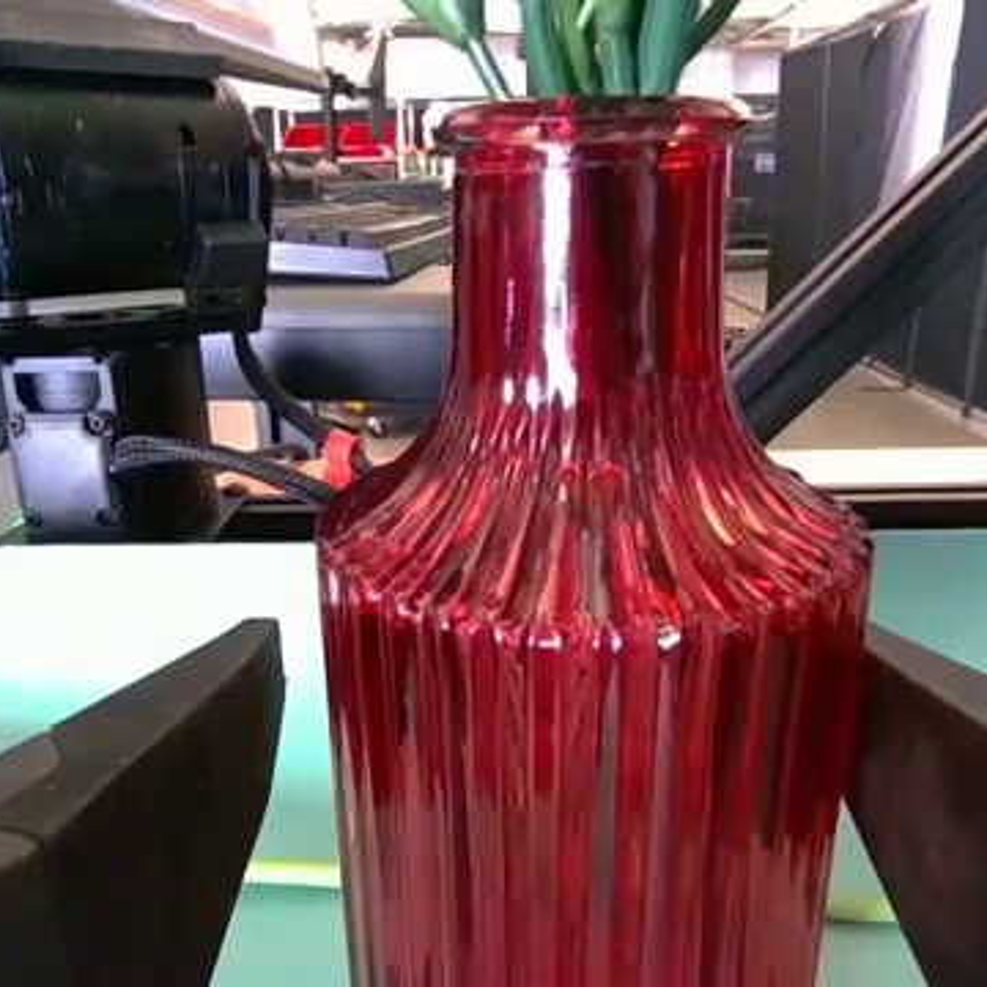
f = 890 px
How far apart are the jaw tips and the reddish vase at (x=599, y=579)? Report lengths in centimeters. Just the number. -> 3.4
